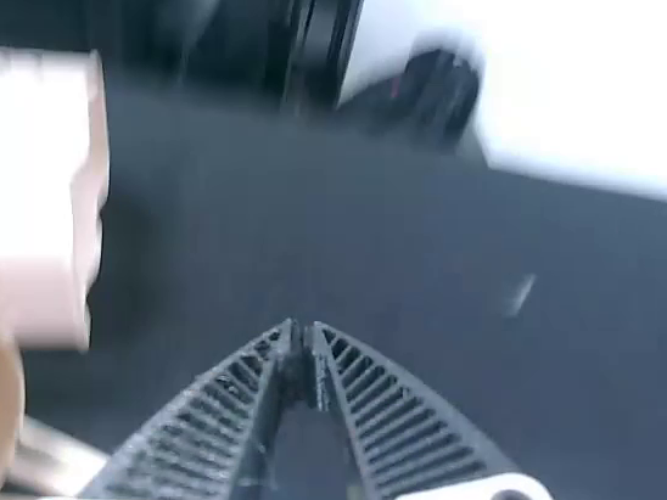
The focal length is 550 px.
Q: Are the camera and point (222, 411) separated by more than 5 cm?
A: yes
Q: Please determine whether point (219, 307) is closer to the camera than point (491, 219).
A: yes
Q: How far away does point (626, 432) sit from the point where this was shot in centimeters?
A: 30.2 cm
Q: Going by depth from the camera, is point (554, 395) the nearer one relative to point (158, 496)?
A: no
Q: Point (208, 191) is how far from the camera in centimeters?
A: 36.1 cm
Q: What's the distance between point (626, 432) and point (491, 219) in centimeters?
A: 16.3 cm
